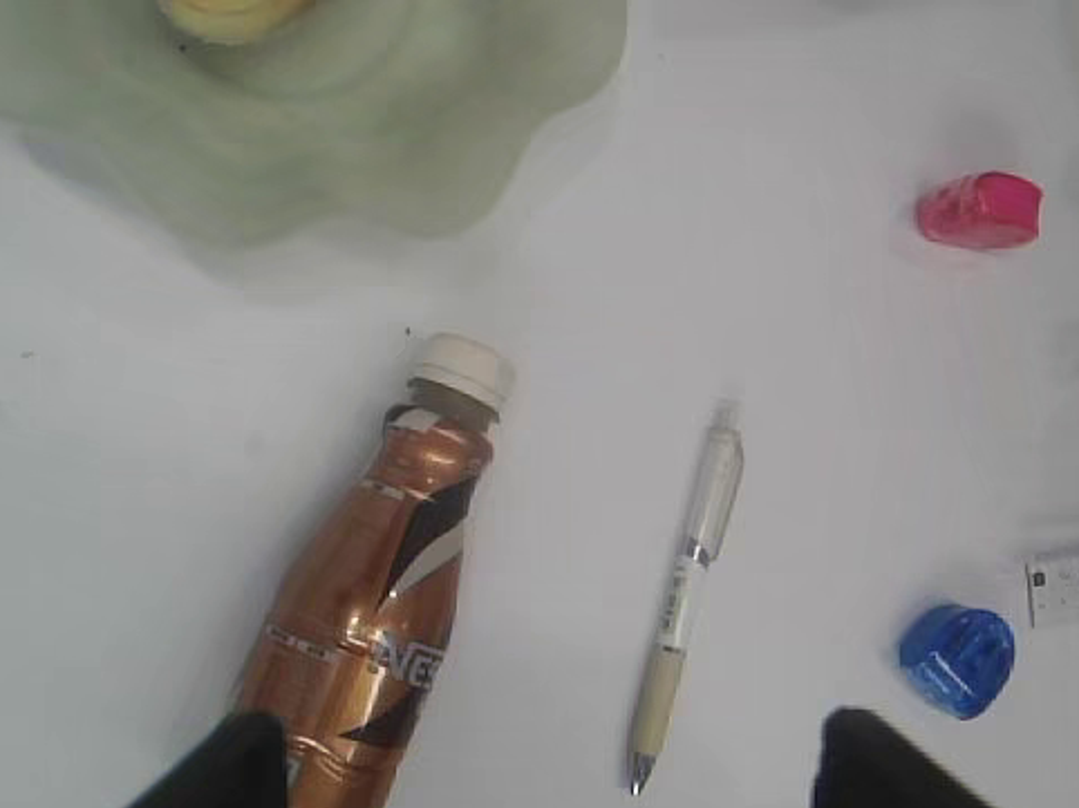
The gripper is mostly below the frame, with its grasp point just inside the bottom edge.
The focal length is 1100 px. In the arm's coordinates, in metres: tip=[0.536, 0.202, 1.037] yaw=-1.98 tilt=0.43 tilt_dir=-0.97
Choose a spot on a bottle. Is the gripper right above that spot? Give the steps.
Bottle: at (343, 661)
Spot straight below the gripper: (371, 602)
Gap right in the image ≈ -0.008 m
Gap up in the image ≈ -0.017 m
Image right, in the arm's axes = (cos(yaw), sin(yaw)) = (cos(-1.98), sin(-1.98)) = (-0.398, -0.917)
Image up, in the arm's axes = (-sin(yaw), cos(yaw)) = (0.917, -0.398)
Move = gap right × image right + gap up × image up = -0.008 × (-0.398, -0.917) + (-0.017) × (0.917, -0.398) = (-0.012, 0.014) m
New position = tip + move = (0.536, 0.202) + (-0.012, 0.014) = (0.524, 0.216) m
Length of the move = √((-0.012)² + 0.014²) = 0.018 m
Lined up (within 0.02 m)? 0.018 < 0.02, so yes
